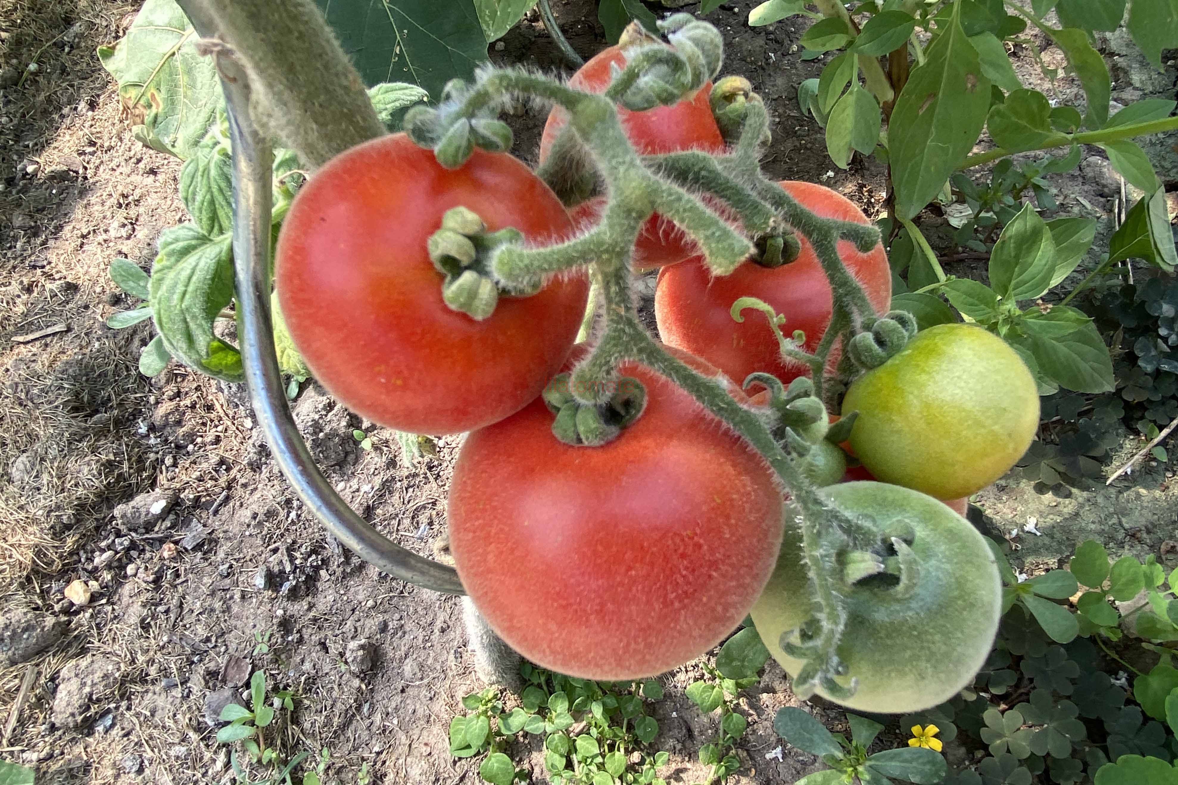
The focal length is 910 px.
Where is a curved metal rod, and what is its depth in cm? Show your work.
Position in the image: (266, 354)
Edges: (214, 48), (384, 571)
Apparent span = sqrt((384 - 214)**2 + (571 - 48)**2) = 550 px
Real span ~ 14.3 cm
Depth = focal length * real span / apparent span = 910 * 14.3 / 550 = 23.7 cm
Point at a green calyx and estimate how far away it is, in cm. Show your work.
Position in the image: (469, 261)
Edges: (458, 207), (480, 320)
Apparent span = sqrt((480 - 458)**2 + (320 - 207)**2) = 115 px
Real span ~ 2.2 cm
Depth = focal length * real span / apparent span = 910 * 2.2 / 115 = 17.4 cm
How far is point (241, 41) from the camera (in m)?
0.198
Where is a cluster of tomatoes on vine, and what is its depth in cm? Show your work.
Position in the image: (659, 459)
Edges: (288, 218), (994, 606)
Apparent span = sqrt((994 - 288)**2 + (606 - 218)**2) = 806 px
Real span ~ 17.9 cm
Depth = focal length * real span / apparent span = 910 * 17.9 / 806 = 20.2 cm
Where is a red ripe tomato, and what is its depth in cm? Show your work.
Position in the image: (614, 535)
Edges: (451, 550), (781, 521)
Apparent span = sqrt((781 - 451)**2 + (550 - 521)**2) = 331 px
Real span ~ 7.3 cm
Depth = focal length * real span / apparent span = 910 * 7.3 / 331 = 20.1 cm
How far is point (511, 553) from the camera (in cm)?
20.1
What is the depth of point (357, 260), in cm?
17.7
